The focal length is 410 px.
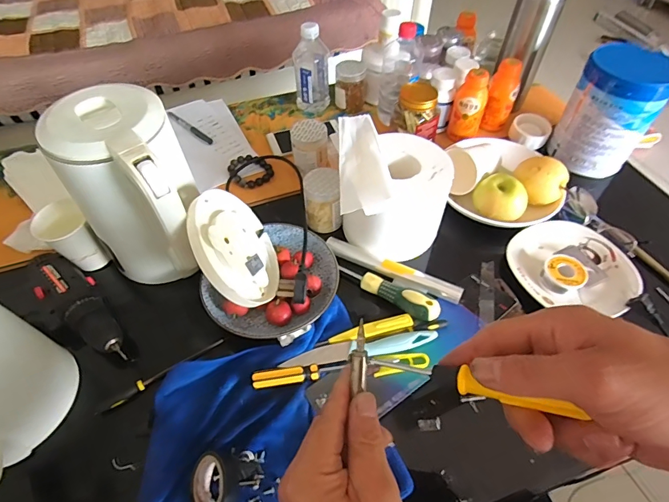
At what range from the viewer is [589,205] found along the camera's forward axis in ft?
2.084

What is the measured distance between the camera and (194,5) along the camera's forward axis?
121.4cm

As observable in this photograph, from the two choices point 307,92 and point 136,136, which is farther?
point 307,92

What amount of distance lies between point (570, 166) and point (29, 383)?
0.817 meters

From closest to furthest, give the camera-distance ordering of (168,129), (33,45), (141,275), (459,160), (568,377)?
1. (568,377)
2. (168,129)
3. (141,275)
4. (459,160)
5. (33,45)

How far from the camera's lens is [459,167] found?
2.025 ft

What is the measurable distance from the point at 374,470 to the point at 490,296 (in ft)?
1.130

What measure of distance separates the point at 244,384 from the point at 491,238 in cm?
41.5

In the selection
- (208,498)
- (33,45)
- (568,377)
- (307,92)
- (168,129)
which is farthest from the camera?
(33,45)

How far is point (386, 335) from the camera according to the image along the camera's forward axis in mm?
511

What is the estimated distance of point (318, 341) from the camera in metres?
0.501

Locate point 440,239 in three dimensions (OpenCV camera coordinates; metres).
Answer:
(0.175, -0.019, 0.670)

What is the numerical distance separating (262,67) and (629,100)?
989 mm

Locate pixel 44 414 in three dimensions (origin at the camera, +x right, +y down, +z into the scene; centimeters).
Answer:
(-31.3, 17.7, 44.1)

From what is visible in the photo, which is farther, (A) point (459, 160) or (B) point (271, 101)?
(B) point (271, 101)

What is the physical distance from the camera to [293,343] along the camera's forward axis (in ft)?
1.643

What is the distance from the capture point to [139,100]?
0.441m

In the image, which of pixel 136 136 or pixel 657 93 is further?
pixel 657 93

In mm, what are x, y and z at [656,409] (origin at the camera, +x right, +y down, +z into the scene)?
(146, 72, 184)

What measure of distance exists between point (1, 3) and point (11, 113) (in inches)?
16.35

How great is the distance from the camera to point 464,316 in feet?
1.735

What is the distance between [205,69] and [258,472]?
1130mm

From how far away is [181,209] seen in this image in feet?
1.405
